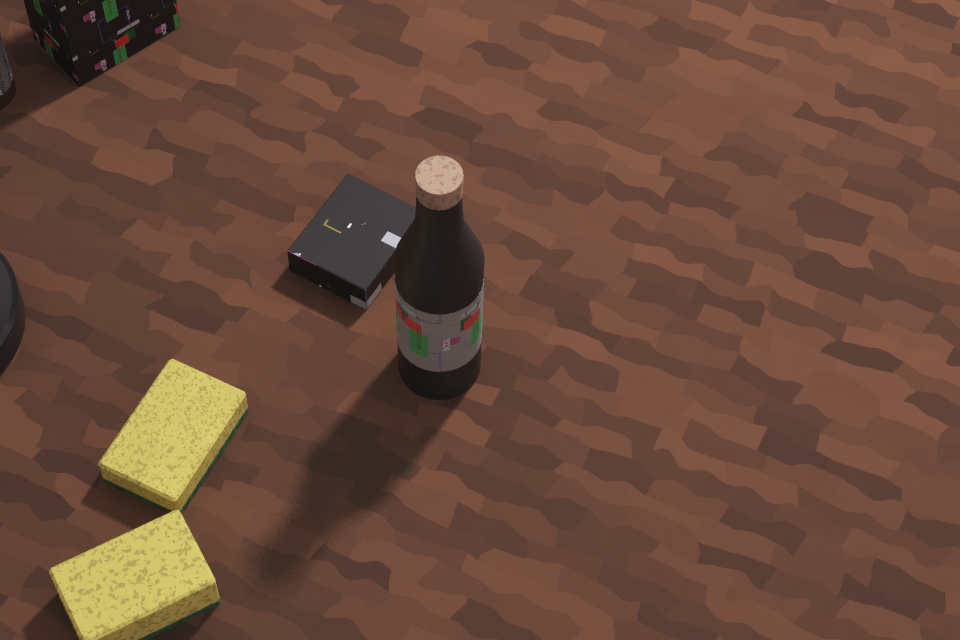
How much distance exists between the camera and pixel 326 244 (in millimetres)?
1432

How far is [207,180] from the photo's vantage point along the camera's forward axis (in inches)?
58.85

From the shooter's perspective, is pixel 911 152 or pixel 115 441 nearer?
pixel 115 441

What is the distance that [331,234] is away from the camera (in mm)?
1436

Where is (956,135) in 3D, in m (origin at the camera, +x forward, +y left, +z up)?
(1.530, -0.374, 0.145)

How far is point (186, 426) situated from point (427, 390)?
0.171 meters

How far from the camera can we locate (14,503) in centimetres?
134.7

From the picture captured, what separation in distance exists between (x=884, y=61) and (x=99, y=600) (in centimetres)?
75.5

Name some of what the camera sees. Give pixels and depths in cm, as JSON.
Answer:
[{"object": "box", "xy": [352, 241], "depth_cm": 143.3}]

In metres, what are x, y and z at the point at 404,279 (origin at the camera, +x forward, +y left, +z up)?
(1.283, 0.050, 0.027)

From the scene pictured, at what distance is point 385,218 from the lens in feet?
4.740

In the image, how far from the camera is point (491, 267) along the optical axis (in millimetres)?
1457

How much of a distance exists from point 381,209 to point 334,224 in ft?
0.122

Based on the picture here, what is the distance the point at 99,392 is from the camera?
4.575 feet

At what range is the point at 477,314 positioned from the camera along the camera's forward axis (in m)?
1.327

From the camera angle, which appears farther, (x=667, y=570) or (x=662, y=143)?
(x=662, y=143)

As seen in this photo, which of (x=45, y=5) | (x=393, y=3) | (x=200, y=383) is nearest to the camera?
(x=200, y=383)

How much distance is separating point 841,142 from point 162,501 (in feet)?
1.956
